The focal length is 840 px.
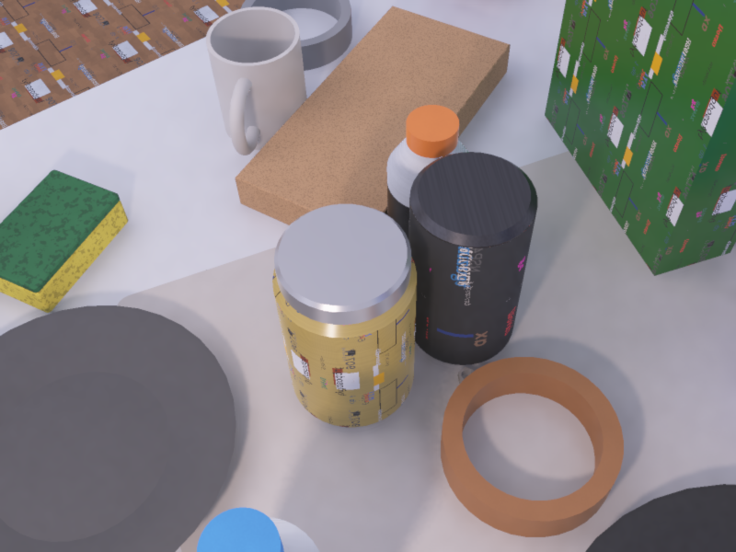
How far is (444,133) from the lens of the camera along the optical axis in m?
0.468

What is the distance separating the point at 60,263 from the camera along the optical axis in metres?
0.533

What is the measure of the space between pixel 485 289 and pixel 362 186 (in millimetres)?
152

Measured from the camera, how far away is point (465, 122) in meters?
0.627

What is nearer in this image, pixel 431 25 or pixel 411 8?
pixel 431 25

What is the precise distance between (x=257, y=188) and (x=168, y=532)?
0.234m

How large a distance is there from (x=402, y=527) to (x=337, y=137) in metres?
0.275

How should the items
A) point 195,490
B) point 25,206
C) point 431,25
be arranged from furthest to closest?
point 431,25
point 25,206
point 195,490

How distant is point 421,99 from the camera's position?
0.613 meters

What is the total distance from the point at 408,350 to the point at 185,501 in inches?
5.69

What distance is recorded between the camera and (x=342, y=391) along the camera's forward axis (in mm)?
448

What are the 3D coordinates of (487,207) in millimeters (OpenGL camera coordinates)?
(60, 35, -425)

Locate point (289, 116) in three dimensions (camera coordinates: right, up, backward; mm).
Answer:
(-57, 116, -610)

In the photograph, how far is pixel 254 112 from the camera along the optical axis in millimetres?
597

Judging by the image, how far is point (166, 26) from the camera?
6.575ft

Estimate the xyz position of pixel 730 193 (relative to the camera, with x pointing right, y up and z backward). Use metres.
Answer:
(0.215, 0.049, -0.497)

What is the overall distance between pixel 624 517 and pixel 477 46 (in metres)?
0.375

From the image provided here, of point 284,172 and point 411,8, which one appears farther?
point 411,8

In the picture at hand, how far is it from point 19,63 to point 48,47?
0.252 ft

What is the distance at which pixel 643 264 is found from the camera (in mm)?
553

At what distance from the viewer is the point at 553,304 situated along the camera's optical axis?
0.536 m

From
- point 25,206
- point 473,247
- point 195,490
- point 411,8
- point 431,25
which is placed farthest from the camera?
point 411,8
